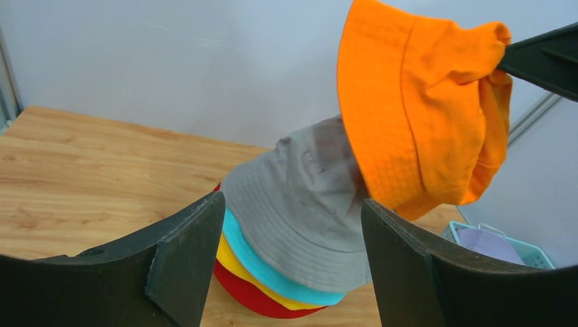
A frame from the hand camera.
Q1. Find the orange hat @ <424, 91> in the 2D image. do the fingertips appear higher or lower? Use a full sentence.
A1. The fingertips are lower in the 2D image.

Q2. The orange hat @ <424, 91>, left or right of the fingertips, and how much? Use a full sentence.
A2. I need to move sideways to line up with the orange hat @ <424, 91>, and the move is 10.1 cm to the right.

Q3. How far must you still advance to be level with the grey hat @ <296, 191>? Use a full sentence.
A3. Measured along the approach axis, the fingertips are short of the grey hat @ <296, 191> by 9.6 cm.

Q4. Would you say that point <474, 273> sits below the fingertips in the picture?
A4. Yes.

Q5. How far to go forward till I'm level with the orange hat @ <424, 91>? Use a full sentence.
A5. The approach depth from the fingertips to the orange hat @ <424, 91> is about 11.4 cm.

